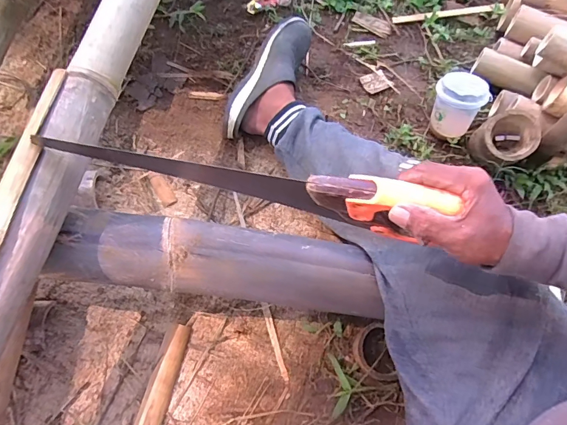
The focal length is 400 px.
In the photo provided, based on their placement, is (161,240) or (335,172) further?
(335,172)

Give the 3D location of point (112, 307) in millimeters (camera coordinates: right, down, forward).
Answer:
(-270, 150, 638)

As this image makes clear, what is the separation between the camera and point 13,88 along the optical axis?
32.19 inches

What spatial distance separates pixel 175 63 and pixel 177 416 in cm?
66.2

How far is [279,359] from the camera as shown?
609 millimetres

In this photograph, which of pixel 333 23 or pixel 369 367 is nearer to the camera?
pixel 369 367

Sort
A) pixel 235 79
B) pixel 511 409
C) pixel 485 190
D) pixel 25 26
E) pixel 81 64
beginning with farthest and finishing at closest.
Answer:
1. pixel 25 26
2. pixel 235 79
3. pixel 81 64
4. pixel 511 409
5. pixel 485 190

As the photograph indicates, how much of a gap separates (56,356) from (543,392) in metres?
0.628

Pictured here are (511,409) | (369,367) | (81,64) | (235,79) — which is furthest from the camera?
(235,79)

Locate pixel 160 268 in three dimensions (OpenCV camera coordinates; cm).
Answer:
(-15.4, 7.0, 50.8)

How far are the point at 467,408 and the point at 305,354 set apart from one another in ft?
0.854

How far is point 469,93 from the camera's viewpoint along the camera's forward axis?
0.692 meters

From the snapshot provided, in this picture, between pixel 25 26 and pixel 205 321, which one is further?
pixel 25 26

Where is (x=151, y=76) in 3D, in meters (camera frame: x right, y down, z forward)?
(-0.271, -0.279, 0.827)

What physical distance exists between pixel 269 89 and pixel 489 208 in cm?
47.4

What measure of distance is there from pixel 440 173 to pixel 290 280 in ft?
0.832

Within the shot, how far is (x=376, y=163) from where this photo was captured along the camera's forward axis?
57.6 cm

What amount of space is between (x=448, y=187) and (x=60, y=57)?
84.8 cm

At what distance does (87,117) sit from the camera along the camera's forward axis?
481 millimetres

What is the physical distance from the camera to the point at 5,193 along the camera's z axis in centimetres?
43.6

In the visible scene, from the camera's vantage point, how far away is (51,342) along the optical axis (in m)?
0.613

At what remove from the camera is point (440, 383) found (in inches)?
16.58

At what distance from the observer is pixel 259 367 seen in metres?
0.608
